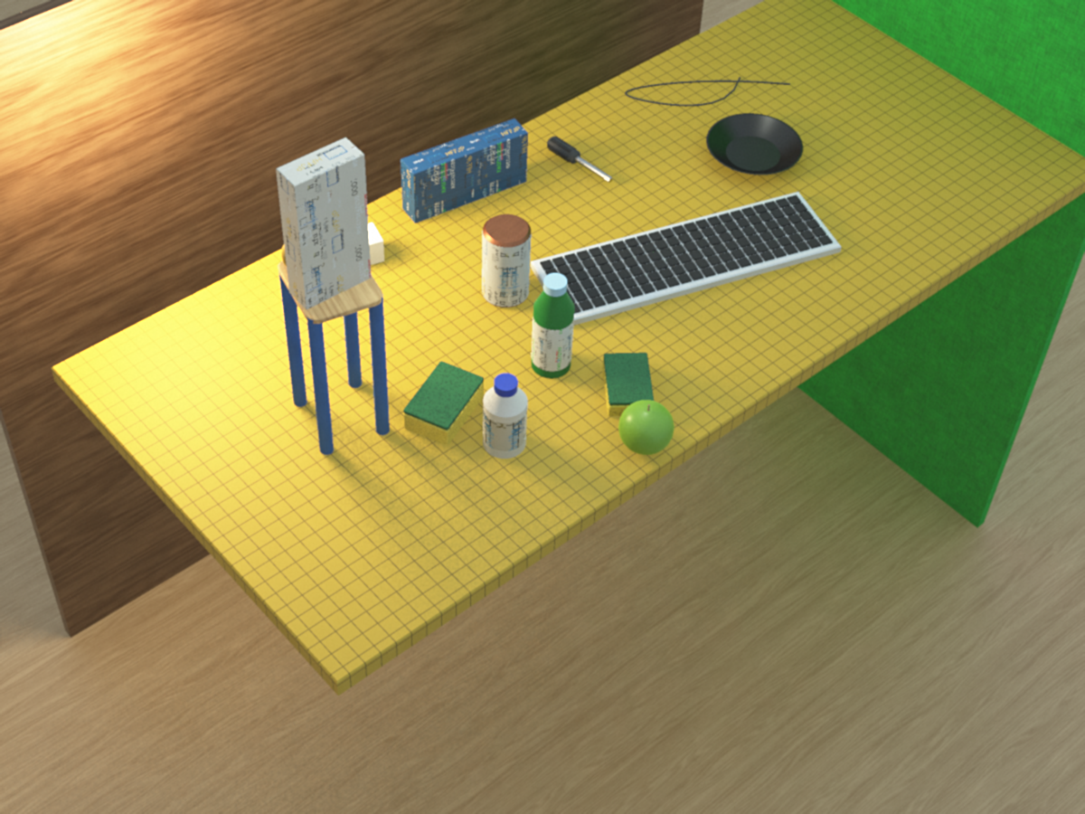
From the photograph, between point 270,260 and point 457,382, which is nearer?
point 457,382

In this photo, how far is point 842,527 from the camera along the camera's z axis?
10.615 ft

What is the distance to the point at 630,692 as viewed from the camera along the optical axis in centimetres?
297.0

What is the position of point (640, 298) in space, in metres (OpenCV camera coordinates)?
(0.137, -0.151, 2.342)

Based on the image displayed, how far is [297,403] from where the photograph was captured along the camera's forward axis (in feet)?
7.218

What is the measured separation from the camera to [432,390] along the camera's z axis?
85.90 inches

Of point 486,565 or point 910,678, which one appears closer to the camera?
point 486,565

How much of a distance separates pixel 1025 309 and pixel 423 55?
1.105 meters

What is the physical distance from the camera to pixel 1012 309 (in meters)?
2.889

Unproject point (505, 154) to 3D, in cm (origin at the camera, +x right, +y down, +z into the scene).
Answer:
(-5.4, -37.0, 245.7)

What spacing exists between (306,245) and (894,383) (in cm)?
163.2

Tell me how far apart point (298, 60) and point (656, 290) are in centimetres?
66.7

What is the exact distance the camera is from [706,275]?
237.4cm

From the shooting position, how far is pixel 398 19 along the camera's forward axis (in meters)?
2.631

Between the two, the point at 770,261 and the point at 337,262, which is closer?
the point at 337,262

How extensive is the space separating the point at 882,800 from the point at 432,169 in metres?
1.324

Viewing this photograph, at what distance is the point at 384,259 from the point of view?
239.9 centimetres
